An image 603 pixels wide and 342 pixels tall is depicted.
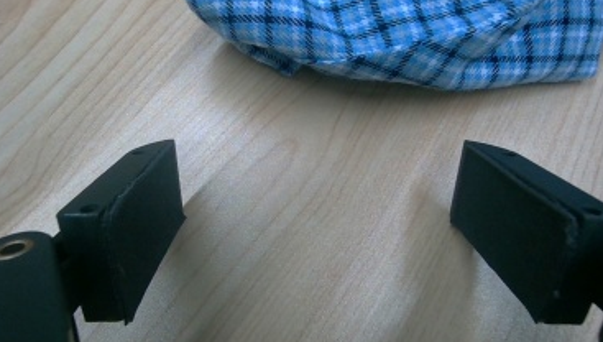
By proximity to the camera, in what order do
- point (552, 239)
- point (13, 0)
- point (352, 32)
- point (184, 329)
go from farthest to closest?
1. point (13, 0)
2. point (352, 32)
3. point (184, 329)
4. point (552, 239)

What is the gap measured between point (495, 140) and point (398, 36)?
1.80 inches

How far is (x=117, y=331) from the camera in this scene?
88 millimetres

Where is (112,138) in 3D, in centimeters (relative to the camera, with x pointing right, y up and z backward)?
(-6.0, 1.0, -11.1)

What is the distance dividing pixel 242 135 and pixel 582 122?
0.112m

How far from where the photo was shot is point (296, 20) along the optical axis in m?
0.102

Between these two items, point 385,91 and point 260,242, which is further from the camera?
point 385,91

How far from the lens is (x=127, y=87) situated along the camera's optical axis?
119mm

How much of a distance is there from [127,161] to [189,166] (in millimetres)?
31

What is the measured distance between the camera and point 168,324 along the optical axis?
0.295 ft

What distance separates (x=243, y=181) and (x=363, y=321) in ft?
0.165

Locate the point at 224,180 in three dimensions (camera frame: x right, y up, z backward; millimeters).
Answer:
(-23, -3, -107)

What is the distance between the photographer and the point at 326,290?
95 mm

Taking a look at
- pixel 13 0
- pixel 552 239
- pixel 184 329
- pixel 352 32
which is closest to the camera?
pixel 552 239

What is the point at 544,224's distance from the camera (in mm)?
67

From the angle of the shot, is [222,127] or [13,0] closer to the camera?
[222,127]

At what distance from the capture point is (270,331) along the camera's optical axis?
91mm

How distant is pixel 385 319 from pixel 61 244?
76 mm

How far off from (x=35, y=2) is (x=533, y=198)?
0.178 metres

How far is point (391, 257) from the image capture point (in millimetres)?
99

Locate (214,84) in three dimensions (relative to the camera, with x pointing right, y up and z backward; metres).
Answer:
(-0.030, 0.030, -0.121)

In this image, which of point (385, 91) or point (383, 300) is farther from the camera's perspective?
point (385, 91)

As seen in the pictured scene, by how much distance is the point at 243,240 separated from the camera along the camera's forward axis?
3.92 inches
